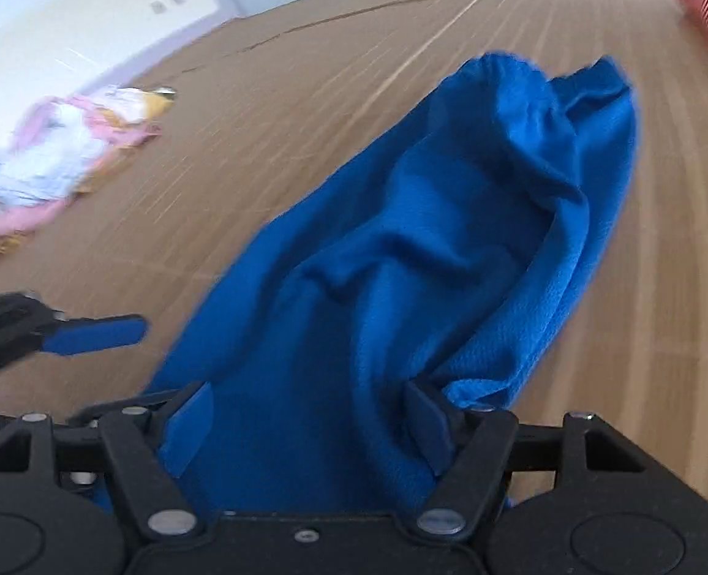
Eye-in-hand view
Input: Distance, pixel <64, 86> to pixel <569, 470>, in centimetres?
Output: 185.6 cm
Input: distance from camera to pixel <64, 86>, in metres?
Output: 1.336 m
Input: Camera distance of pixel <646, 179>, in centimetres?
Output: 17.7 cm
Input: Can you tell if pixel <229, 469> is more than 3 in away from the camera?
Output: Yes
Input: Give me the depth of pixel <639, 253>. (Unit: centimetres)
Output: 15.3 cm
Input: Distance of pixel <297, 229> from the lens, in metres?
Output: 0.245 m
